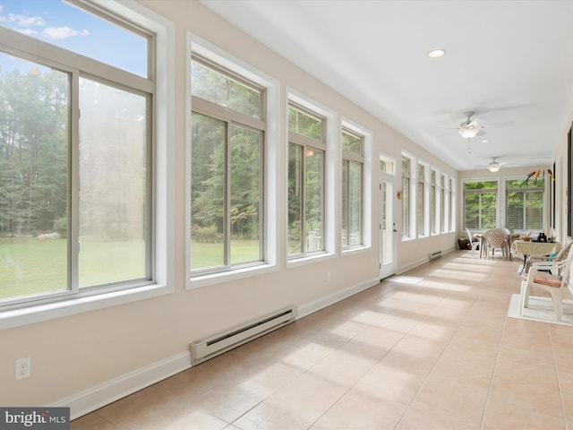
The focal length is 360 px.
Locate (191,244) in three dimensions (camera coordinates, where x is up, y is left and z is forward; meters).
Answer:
(-0.26, 0.84, 3.19)

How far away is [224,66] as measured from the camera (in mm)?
3604

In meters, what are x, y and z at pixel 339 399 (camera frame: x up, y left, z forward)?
(-1.28, -0.37, 2.53)

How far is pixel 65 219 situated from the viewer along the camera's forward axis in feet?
7.95

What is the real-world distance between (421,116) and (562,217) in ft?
13.2

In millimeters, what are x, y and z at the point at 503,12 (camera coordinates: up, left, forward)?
(1833, -1963, 3293)

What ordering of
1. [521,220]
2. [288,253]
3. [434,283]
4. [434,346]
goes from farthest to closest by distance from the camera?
1. [521,220]
2. [434,283]
3. [288,253]
4. [434,346]

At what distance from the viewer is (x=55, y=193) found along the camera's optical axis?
238 cm

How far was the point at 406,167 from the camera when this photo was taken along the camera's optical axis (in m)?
9.11

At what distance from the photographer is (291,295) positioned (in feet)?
14.3

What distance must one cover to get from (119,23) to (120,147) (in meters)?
0.92

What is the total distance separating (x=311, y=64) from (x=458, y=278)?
5433 mm

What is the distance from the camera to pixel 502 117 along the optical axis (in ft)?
22.3

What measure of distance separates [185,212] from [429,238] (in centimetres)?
868

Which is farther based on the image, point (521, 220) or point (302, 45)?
point (521, 220)

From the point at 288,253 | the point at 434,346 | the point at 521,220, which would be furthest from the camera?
the point at 521,220

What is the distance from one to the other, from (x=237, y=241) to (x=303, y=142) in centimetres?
174

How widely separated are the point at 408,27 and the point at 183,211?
9.19ft

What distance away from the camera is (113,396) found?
8.13ft

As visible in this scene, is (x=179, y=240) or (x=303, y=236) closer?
(x=179, y=240)

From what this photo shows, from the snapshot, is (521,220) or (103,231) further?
(521,220)

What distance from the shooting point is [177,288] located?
2.95 meters

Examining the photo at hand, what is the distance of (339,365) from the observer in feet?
10.1
